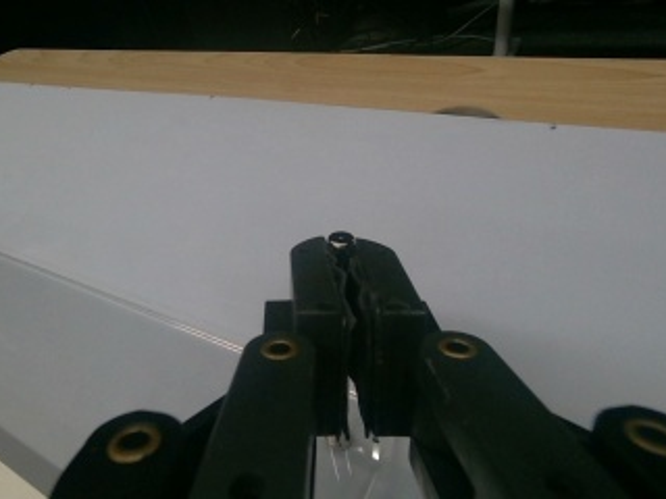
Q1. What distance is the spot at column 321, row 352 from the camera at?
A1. The depth of the spot at column 321, row 352 is 7.8 cm.

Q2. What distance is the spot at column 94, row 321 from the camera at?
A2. The depth of the spot at column 94, row 321 is 17.6 cm.

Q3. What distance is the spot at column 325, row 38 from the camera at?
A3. The depth of the spot at column 325, row 38 is 170.9 cm.

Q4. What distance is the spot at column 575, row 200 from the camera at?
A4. The depth of the spot at column 575, row 200 is 18.2 cm.

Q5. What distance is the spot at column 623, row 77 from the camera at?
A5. The depth of the spot at column 623, row 77 is 26.6 cm.

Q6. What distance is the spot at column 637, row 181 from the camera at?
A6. The depth of the spot at column 637, row 181 is 18.4 cm.

